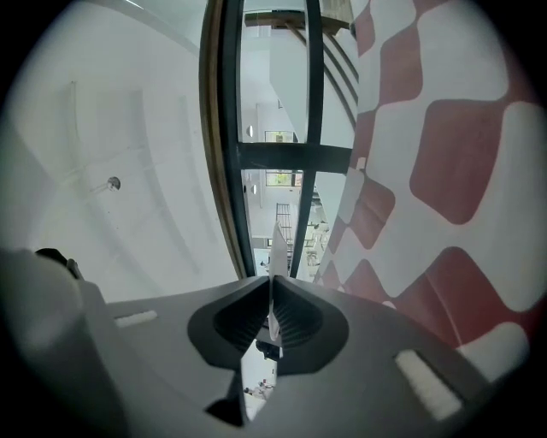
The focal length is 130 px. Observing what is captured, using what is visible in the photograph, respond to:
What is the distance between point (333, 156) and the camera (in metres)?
0.274

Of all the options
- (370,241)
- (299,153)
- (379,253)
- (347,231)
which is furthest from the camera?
(299,153)

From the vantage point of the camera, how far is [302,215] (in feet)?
1.223

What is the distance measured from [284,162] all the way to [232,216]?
209mm

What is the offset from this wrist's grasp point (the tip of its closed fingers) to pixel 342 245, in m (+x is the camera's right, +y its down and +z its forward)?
(0.136, 0.004, 0.123)

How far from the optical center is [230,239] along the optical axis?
416 mm

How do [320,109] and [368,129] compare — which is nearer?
[368,129]

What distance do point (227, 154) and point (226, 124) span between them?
68mm

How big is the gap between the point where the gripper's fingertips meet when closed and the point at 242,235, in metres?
0.326

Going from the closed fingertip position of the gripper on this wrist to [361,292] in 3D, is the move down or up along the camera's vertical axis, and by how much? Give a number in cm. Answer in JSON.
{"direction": "down", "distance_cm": 5.8}

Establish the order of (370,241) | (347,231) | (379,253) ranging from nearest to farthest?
(379,253)
(370,241)
(347,231)

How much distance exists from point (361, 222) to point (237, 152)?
0.290 m

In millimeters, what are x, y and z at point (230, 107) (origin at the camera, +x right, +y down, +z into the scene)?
(-97, -235, 222)

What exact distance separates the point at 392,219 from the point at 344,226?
4.46 inches

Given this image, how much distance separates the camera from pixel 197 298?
0.211ft

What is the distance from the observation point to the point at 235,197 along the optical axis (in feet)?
1.115

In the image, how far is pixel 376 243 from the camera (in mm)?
137

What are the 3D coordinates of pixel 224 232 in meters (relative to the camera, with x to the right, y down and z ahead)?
(-0.165, 0.052, 0.401)

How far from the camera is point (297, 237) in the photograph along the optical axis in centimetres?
42.2

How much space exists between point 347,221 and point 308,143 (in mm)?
190

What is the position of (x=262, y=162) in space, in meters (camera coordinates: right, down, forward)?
(-0.030, -0.129, 0.295)

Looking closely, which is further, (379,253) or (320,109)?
(320,109)

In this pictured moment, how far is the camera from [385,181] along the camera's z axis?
12.3 cm

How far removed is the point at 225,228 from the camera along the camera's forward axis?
392mm

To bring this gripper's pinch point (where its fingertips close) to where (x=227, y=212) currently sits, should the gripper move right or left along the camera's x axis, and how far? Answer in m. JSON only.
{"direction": "left", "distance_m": 0.130}

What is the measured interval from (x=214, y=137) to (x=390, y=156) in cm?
32.0

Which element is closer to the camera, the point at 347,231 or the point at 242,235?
the point at 347,231
